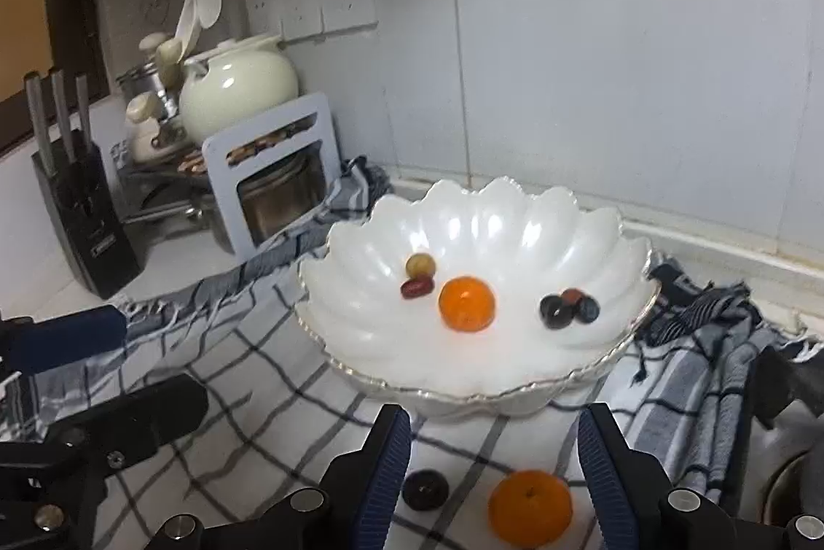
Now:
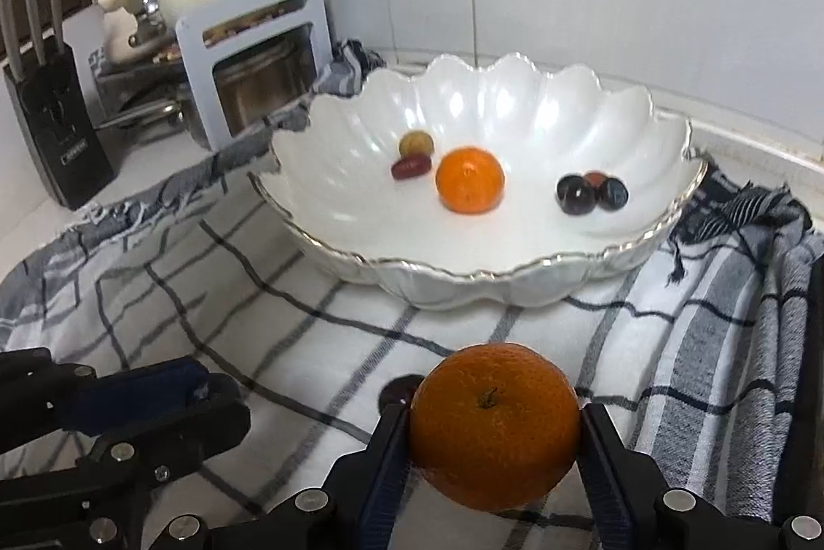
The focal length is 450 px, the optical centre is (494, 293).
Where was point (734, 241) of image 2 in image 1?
[690, 342]
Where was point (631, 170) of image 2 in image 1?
[601, 286]
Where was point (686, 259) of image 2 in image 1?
[649, 361]
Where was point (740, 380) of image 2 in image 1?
[684, 463]
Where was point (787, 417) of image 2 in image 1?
[717, 492]
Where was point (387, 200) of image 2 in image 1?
[398, 318]
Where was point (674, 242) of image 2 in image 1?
[639, 346]
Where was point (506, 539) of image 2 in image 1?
out of view
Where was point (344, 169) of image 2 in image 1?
[360, 290]
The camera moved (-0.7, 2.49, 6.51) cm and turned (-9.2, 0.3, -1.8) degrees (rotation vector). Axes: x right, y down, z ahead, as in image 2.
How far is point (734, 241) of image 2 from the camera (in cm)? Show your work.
Match in image 1: (690, 342)
Lens distortion: too large to triangulate
Estimated depth: about 26.8 cm
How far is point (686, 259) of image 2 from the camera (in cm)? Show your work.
Match in image 1: (649, 361)
Lens distortion: too large to triangulate
Estimated depth: about 27.3 cm
